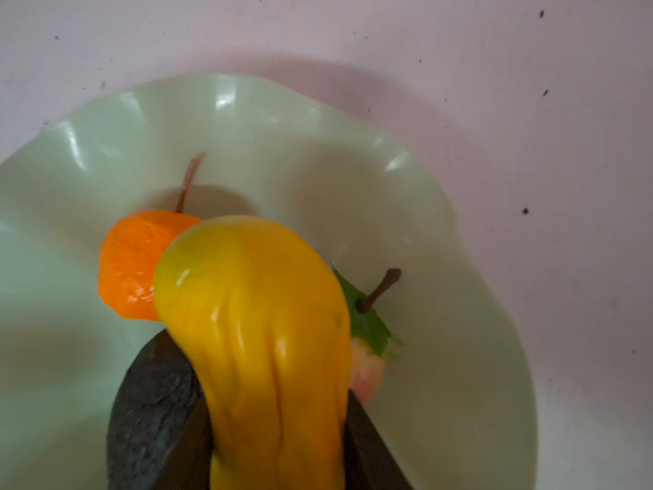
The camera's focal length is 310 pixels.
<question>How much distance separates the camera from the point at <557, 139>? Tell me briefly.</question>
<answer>In this image, the depth of the point at <557, 139> is roughly 187 millimeters.</answer>
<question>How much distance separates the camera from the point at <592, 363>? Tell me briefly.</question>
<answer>In this image, the depth of the point at <592, 363> is roughly 172 millimeters.</answer>
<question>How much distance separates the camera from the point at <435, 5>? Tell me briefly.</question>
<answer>In this image, the depth of the point at <435, 5> is roughly 194 millimeters.</answer>
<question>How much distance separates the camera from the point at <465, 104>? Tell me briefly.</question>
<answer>In this image, the depth of the point at <465, 104> is roughly 186 millimeters.</answer>
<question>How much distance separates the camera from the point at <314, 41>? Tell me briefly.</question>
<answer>In this image, the depth of the point at <314, 41> is roughly 186 millimeters.</answer>
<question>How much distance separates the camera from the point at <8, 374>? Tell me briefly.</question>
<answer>In this image, the depth of the point at <8, 374> is roughly 114 millimeters.</answer>
